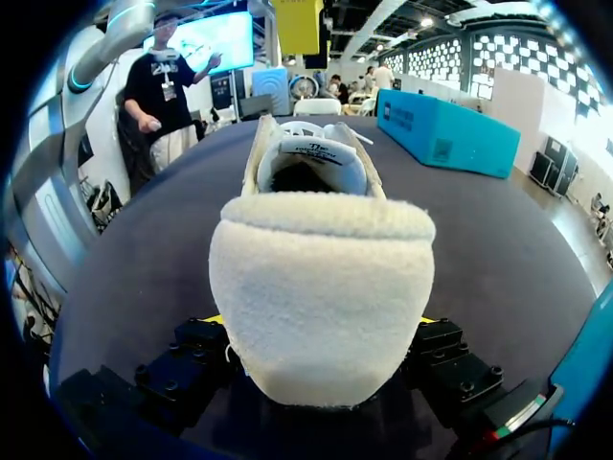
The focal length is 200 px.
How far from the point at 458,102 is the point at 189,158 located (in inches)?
276.02

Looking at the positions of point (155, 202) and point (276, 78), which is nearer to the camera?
point (155, 202)

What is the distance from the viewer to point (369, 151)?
1.280ft

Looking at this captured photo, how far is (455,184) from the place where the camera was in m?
0.29

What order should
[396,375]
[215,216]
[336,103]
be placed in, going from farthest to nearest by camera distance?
1. [336,103]
2. [215,216]
3. [396,375]

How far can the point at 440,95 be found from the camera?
4185 mm

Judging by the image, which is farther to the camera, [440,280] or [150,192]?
[150,192]

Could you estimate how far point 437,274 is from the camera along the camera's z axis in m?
0.16

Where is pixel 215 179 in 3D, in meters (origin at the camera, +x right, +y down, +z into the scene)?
(-0.188, -0.100, 0.317)

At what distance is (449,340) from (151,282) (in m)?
0.25

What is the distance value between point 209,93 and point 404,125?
15.955ft

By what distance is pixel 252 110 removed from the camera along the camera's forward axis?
213.9 centimetres

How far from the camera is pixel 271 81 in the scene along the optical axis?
2.29 meters

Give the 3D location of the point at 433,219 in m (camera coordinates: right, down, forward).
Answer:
(0.139, -0.019, 0.219)

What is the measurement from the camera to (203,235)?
0.677 ft

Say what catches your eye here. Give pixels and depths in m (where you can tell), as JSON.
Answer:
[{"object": "teal shoebox", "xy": [441, 129], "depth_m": 0.291}, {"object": "white shoe", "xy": [321, 288], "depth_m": 0.050}, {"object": "dark table", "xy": [498, 249]}]

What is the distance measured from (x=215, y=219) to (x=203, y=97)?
4698mm

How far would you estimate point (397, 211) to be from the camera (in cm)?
5.2
